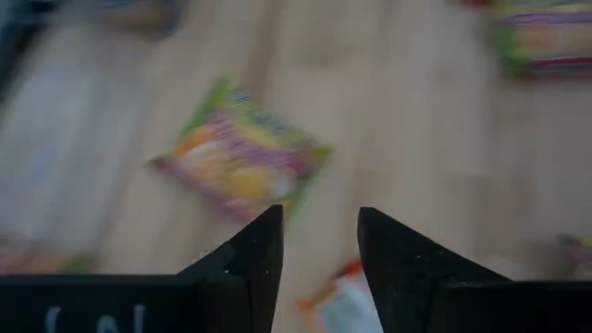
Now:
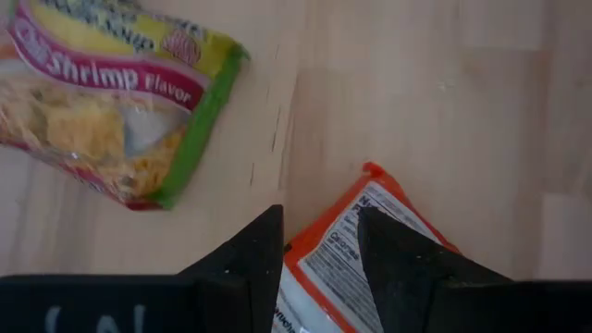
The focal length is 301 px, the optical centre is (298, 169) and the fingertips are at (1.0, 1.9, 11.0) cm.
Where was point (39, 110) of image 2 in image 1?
[223, 171]
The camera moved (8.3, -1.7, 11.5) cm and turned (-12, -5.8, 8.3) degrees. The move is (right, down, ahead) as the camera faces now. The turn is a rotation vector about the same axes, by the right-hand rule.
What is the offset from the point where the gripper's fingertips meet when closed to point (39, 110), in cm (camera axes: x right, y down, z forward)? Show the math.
Same point in image 1: (223, 171)
Lens distortion: small
With the camera's turn undone = (223, 171) rotated by (12, 5.8, -8.3) degrees = (250, 117)
Shift in x = 250 - 39 = 211 px
Pixels from centre = 250 - 298 = -48 px
Depth = (focal length * move right - pixels from centre * move ahead) / shift = (301 * 8.3 - (-48) * 11.5) / 211 = (2498.3 - (-552)) / 211 = 3050.3 / 211 = 14.5 cm
Right of the camera ≈ -12.7 cm
Down from the camera ≈ -2.9 cm
From the fingertips = (right, down, depth) - fingertips = (-12.7, -2.9, 14.5) - (1.0, 1.9, 11.0) = (-13.7, -4.8, 3.5) cm
Would closing now pinch that exact spot? no
